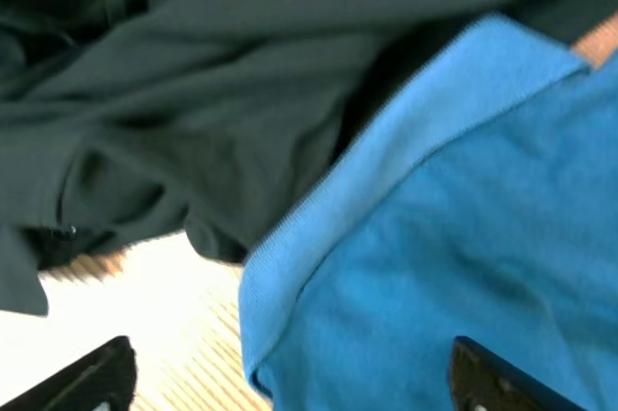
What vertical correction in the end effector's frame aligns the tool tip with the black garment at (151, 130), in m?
0.035 up
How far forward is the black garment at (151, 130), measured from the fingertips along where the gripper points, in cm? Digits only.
8.5
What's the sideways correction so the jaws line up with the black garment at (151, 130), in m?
0.057 left
